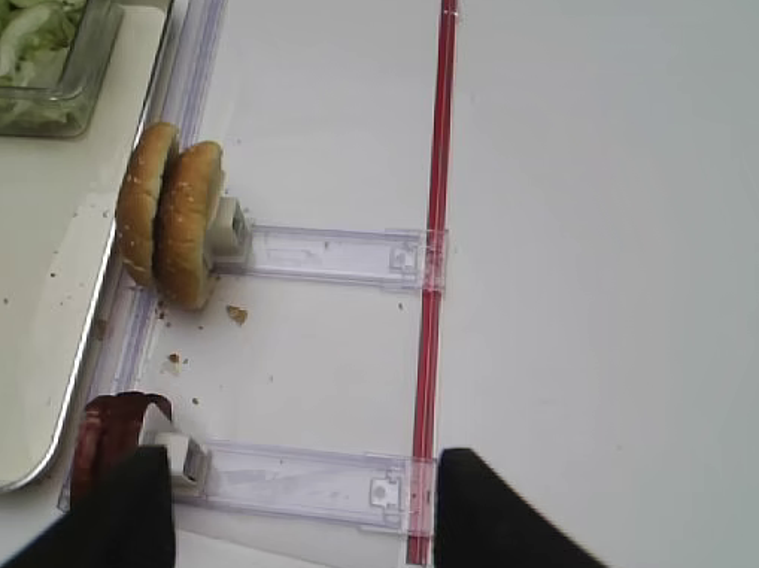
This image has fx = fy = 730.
How far are the pincers' tips from the red strip in cm?
Answer:
25.8
tcp to the tray at (38, 197) along the approach axis, how far
I need it in cm.
Answer:
35.3
Figure out whether the tray at (38, 197) lies left or right of the hand.
Answer:
left
